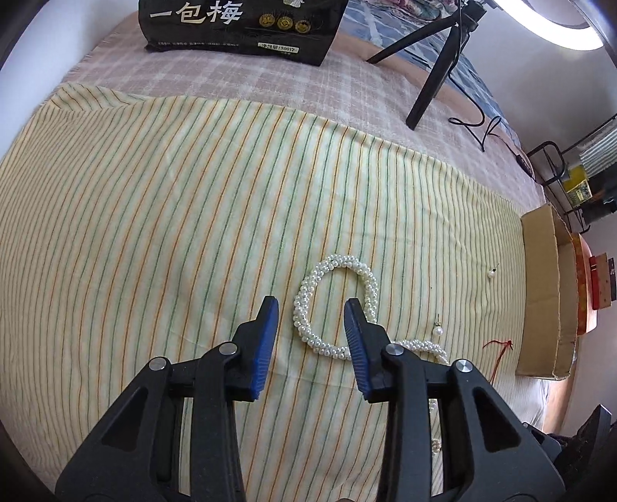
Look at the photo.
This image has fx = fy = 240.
distance from the spot at (201,61) to the spot at (324,417) (centimetres)	33.4
the spot at (109,268) distance from lens (centimetres)	10.8
depth order the spot at (511,206) vs the spot at (351,403) - farther	spot at (511,206)
camera depth of the spot at (274,214) (centimetres)	15.2
depth at the spot at (347,94) (centimetres)	21.7
depth order the spot at (324,417) vs the spot at (201,61) - farther	spot at (201,61)
